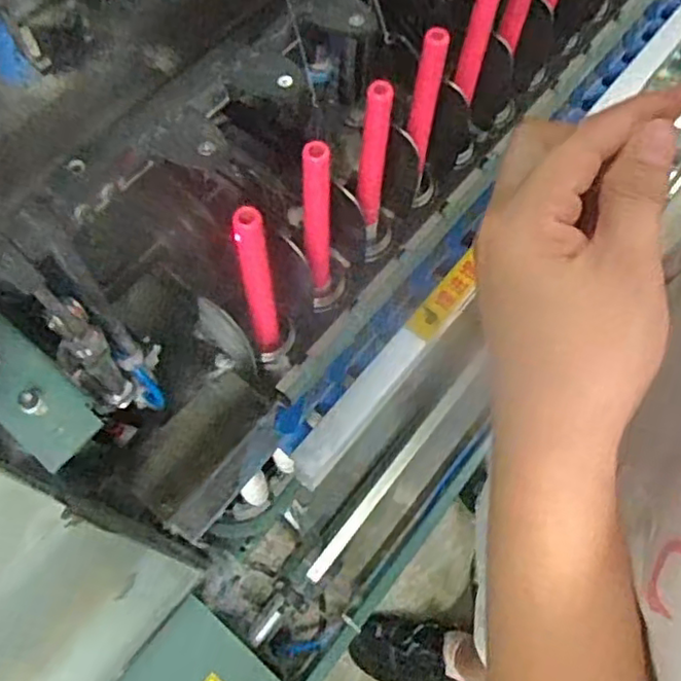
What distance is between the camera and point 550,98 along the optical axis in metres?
0.719

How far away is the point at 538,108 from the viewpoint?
0.725 m

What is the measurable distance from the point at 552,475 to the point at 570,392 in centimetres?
2.7

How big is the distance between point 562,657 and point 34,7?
0.323 metres

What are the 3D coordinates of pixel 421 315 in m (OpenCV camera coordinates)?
(0.112, -0.036, 0.913)

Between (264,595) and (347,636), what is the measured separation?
0.210 meters

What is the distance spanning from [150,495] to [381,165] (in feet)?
1.227

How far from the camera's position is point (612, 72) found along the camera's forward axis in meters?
1.143

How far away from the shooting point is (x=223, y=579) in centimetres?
115.3

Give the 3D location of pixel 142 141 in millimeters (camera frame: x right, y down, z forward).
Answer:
(-118, -119, 379)

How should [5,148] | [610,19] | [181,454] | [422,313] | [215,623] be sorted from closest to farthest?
[5,148] < [181,454] < [610,19] < [422,313] < [215,623]

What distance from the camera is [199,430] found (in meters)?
0.656

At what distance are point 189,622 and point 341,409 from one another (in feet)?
1.547

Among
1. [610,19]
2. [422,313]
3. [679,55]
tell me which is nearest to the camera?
[610,19]

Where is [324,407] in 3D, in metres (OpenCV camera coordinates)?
(-0.022, 0.090, 0.892)

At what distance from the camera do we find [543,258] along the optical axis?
199 millimetres

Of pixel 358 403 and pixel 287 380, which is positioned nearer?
pixel 287 380

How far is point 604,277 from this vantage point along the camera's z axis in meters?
0.195

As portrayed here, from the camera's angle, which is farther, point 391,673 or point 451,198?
point 391,673

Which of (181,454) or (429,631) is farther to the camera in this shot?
(429,631)

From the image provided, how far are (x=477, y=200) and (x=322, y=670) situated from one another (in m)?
0.767

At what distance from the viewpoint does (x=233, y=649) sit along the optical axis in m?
1.051

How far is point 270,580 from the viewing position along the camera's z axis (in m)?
1.216
